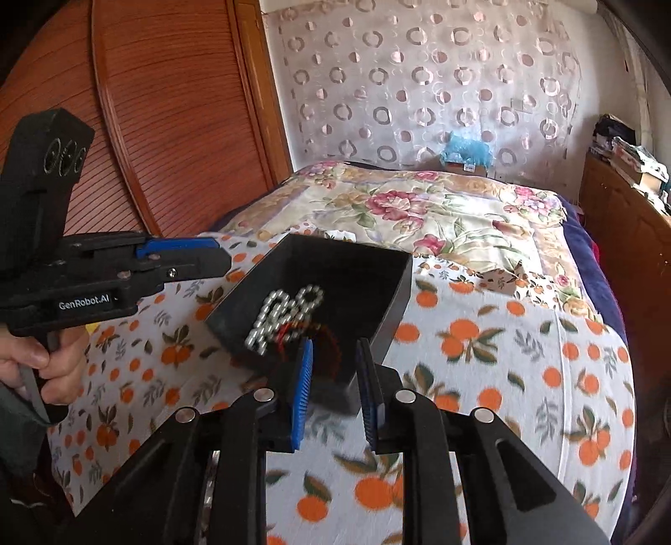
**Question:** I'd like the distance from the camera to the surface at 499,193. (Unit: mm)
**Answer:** Approx. 945mm

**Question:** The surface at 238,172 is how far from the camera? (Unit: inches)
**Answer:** Approx. 43in

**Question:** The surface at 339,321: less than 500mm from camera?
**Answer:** Yes

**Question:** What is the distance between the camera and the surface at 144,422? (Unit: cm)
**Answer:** Approx. 17cm

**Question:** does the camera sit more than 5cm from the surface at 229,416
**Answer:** Yes

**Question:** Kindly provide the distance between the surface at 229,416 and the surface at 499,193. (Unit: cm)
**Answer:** Approx. 126cm

